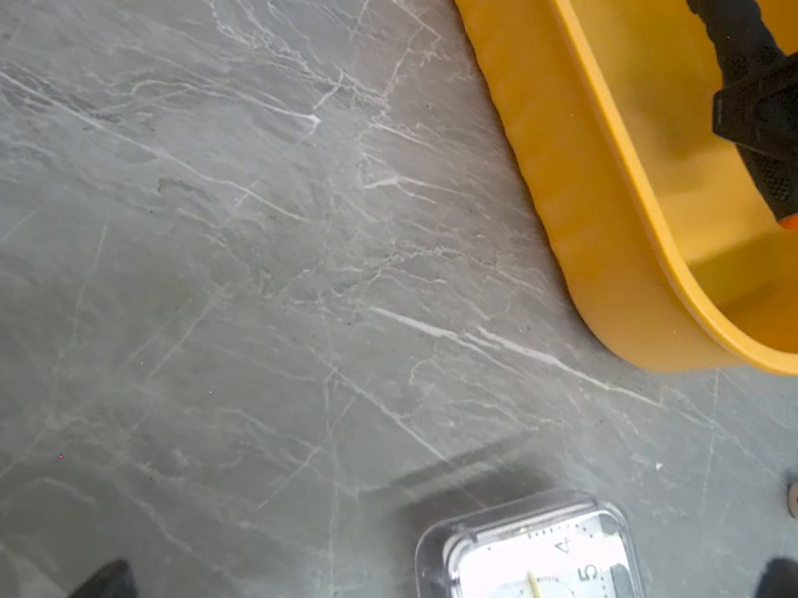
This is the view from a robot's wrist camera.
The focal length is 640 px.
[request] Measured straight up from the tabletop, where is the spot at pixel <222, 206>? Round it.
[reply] 0 cm
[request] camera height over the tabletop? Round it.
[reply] 20 cm
